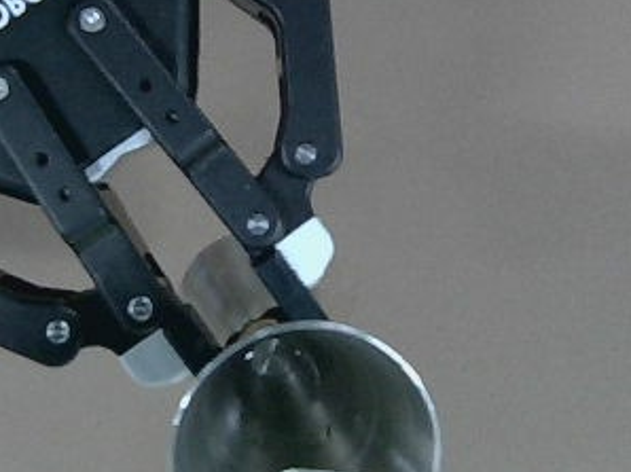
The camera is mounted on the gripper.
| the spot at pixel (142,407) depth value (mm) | 393 |
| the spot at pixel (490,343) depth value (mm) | 403 |
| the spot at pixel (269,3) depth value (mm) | 195 |
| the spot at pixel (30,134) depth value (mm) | 188 |
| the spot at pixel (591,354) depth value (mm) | 403 |
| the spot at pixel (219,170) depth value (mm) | 193 |
